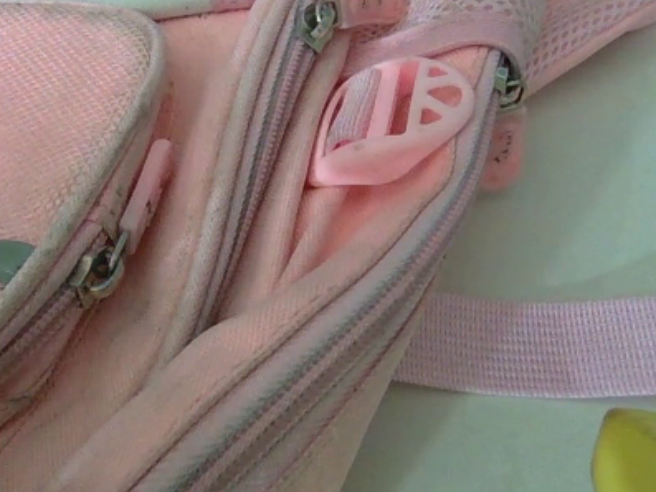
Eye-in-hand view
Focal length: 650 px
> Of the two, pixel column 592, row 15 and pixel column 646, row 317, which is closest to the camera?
Pixel column 646, row 317
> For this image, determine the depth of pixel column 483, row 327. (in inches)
Around 6.7 inches
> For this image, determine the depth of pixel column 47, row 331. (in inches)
Around 4.6 inches
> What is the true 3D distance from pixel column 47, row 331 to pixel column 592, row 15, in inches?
Around 7.1 inches
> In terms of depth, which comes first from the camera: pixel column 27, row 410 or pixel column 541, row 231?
Pixel column 27, row 410
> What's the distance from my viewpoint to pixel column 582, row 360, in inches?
Around 6.5 inches
